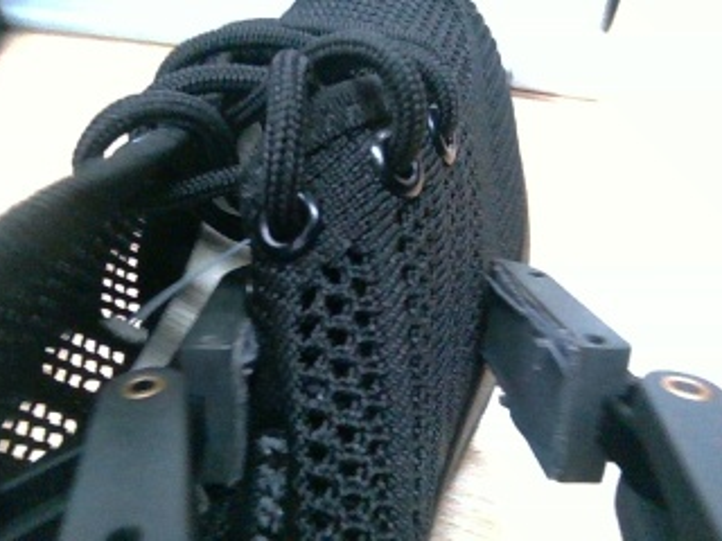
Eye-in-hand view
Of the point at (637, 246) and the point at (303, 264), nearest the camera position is the point at (303, 264).
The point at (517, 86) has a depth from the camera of 193 millimetres.
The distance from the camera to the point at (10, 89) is 243 millimetres.
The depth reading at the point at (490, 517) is 121 millimetres.
